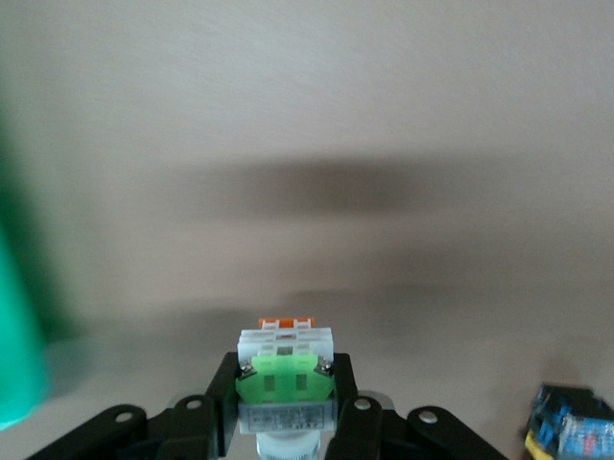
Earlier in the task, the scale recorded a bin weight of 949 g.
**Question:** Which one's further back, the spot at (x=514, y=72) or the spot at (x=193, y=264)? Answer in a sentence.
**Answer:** It would be the spot at (x=193, y=264).

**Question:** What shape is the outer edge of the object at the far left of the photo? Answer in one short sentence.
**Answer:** Its visible edge is smooth and rounded.

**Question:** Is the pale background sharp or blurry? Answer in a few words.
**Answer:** Soft and blurry

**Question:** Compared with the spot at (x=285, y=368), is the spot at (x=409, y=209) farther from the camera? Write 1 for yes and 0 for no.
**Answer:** 1

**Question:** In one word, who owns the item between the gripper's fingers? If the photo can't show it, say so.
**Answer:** Unknown

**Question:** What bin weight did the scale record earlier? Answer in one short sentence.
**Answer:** The scale recorded a bin weight of 949 g.

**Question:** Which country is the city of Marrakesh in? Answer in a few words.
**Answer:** Morocco, in North Africa

